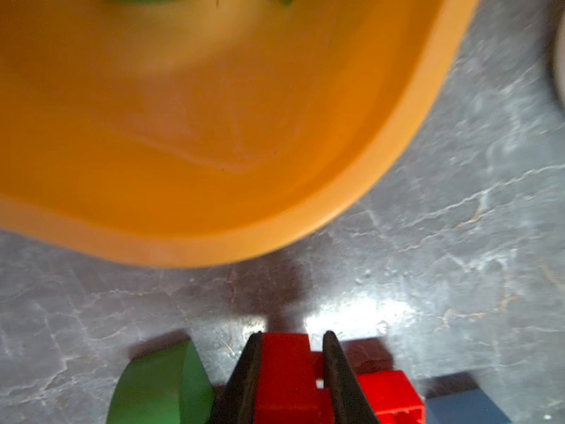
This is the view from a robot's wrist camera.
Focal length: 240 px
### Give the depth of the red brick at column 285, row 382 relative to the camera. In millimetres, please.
80 mm

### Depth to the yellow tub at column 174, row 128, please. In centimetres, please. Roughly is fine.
10 cm

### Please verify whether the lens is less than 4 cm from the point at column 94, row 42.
nope

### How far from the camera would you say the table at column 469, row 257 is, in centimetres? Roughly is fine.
11 cm

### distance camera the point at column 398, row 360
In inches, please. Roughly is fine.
5 in

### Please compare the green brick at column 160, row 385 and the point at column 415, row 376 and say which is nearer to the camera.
the green brick at column 160, row 385

